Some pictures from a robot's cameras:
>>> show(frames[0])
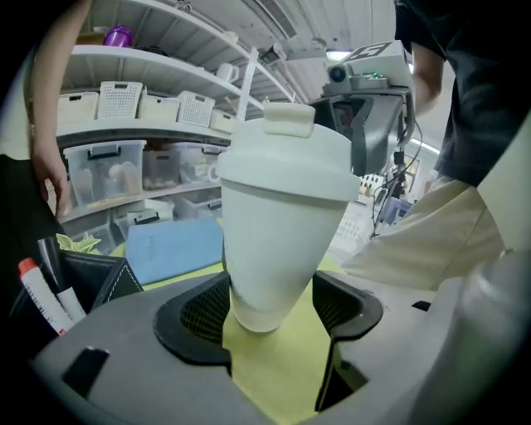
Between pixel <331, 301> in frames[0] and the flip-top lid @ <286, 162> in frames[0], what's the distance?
Close to 4.0 in.
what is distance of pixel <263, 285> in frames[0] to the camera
The depth is 3.4 in.
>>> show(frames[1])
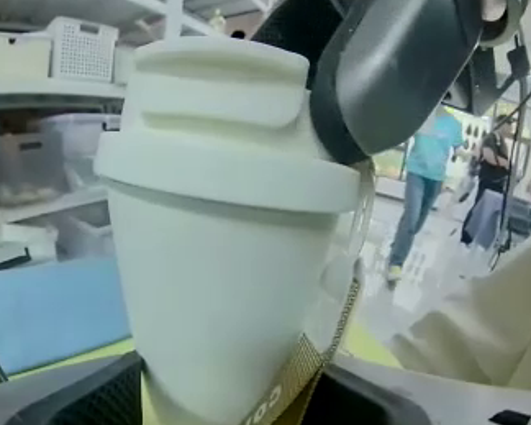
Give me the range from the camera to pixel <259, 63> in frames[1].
2.2 in or so.
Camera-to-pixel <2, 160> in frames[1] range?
Its depth is about 19.1 in.
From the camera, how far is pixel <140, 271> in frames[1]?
I'd estimate 2.8 in.
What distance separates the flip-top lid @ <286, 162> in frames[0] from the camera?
That's 2.0 in.
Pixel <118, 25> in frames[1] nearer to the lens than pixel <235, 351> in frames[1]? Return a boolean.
false
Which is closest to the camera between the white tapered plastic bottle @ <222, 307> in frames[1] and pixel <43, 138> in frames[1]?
The white tapered plastic bottle @ <222, 307> in frames[1] is closest.
